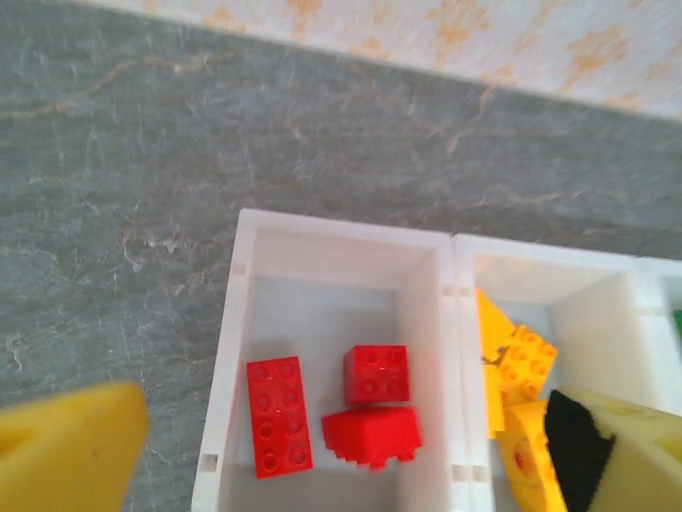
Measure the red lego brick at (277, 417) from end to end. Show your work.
Actual span ≈ 6.2 cm
Opposite edges: (270, 360), (285, 474)
Span in pixels = √((285 - 270)² + (474 - 360)²) = 115 px
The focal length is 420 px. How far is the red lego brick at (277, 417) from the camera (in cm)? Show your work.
Depth = focal length · actual span / span in pixels = 420 · 6.2 / 115 = 22.6 cm
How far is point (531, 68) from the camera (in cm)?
41.9
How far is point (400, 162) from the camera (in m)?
0.354
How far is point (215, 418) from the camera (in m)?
0.183
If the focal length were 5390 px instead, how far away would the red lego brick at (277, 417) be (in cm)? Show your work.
Depth = focal length · actual span / span in pixels = 5390 · 6.2 / 115 = 290.6 cm
